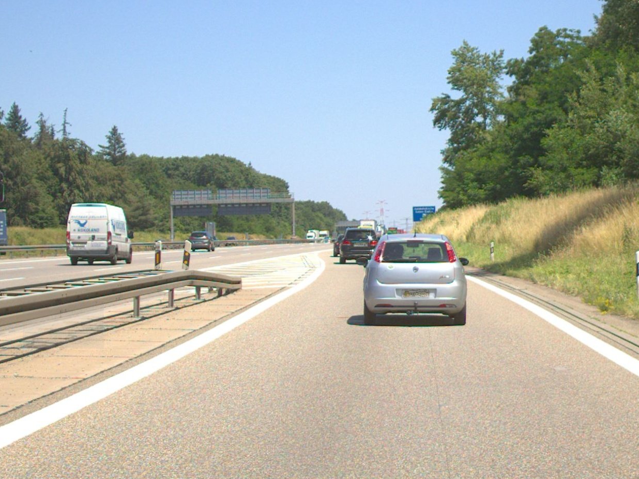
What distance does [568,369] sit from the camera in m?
19.2

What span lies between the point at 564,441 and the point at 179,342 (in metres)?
11.3

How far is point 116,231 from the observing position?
78239 millimetres

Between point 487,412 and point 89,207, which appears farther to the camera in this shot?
point 89,207

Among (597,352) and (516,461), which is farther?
(597,352)

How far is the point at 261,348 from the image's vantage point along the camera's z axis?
22501mm

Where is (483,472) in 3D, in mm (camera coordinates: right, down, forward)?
(1035, 1459, 11117)

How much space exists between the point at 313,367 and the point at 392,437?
21.2 feet

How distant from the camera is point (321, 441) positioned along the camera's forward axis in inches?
497

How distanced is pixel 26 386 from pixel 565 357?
271 inches

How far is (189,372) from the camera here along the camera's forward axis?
1879 centimetres

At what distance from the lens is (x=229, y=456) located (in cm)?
1187

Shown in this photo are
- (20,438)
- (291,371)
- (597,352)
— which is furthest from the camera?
(597,352)

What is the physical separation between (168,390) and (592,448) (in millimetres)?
5464

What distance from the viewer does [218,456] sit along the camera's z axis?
464 inches

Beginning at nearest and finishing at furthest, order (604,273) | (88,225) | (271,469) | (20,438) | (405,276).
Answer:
1. (271,469)
2. (20,438)
3. (405,276)
4. (604,273)
5. (88,225)

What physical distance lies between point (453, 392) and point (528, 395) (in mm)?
760

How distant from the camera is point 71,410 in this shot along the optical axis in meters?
14.8

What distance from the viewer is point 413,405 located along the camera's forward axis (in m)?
15.3

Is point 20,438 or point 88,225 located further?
point 88,225

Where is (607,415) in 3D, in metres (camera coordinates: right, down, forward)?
(2.37, 1.44, 14.50)

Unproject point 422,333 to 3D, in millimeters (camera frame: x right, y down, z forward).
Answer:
(1501, 1355, 25746)

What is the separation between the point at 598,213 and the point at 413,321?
37717 millimetres
